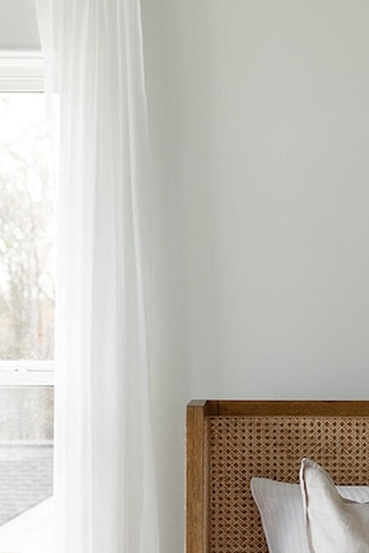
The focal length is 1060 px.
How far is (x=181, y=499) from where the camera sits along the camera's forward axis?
2.58 meters

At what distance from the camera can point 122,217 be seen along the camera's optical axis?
99.2 inches

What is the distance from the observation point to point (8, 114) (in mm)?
2778

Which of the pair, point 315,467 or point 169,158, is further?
point 169,158

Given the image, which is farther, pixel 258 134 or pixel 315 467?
pixel 258 134

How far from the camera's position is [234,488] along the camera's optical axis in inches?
96.9

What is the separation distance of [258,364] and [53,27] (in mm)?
953

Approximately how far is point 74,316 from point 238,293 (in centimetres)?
41

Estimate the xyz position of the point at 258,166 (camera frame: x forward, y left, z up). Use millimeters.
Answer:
(2617, -184, 272)

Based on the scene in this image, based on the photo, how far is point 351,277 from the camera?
258 cm

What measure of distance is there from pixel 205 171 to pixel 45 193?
1.42 ft

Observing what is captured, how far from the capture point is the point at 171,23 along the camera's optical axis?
2.65 meters

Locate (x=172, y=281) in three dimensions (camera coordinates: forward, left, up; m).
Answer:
(2.61, 0.03, -0.01)

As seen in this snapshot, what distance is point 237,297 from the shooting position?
260cm

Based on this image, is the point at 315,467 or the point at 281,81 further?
the point at 281,81

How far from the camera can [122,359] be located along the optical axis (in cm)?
249

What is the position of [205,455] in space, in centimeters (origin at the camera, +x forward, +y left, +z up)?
(232, -5, -39)

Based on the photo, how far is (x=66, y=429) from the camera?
97.7 inches

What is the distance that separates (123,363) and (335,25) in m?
0.98

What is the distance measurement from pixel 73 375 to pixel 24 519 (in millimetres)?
483

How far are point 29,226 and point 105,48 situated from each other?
507 millimetres
